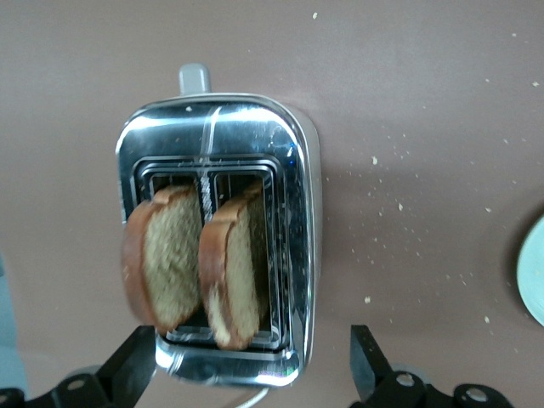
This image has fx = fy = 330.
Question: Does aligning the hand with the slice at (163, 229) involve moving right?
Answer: No

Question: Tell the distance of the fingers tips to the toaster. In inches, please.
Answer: 5.2

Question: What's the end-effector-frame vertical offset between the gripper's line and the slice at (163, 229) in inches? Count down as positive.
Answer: -1.6

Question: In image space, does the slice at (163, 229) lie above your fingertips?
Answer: Yes

